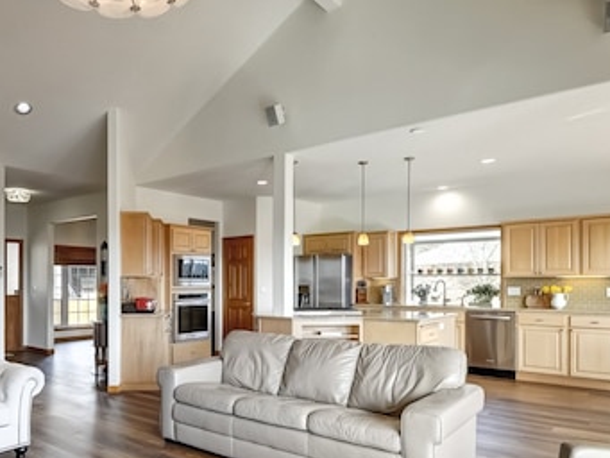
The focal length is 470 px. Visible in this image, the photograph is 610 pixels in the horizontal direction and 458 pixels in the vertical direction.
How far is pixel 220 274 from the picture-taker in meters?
8.20

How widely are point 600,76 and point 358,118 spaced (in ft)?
6.07

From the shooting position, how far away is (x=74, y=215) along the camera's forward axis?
7985mm

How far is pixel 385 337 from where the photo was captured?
5282 millimetres

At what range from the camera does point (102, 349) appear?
5.65m

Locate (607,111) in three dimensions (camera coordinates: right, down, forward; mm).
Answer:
(2438, -923, 4436)

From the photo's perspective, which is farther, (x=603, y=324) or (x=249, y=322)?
(x=249, y=322)

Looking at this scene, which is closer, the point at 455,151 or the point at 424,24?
the point at 424,24

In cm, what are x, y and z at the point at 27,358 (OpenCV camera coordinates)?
(-465, 216, 719)

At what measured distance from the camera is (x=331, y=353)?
11.3 feet

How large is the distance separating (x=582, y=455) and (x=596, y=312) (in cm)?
493

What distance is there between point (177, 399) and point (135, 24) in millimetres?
3541

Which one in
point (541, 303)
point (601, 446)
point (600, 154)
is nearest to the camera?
point (601, 446)

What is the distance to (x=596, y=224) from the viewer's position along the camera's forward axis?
6.61 metres

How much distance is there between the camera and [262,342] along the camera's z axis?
3.79m

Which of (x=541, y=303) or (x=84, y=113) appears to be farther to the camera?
(x=541, y=303)

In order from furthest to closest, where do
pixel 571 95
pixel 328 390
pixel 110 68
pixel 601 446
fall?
pixel 110 68, pixel 571 95, pixel 328 390, pixel 601 446

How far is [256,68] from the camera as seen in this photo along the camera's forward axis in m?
5.44

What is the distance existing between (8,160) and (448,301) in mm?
6775

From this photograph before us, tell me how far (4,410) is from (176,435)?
4.07 feet

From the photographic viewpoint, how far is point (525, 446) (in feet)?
12.4

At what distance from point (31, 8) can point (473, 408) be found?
187 inches

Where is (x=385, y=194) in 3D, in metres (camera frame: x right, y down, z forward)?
(1.24, -0.52, 8.13)
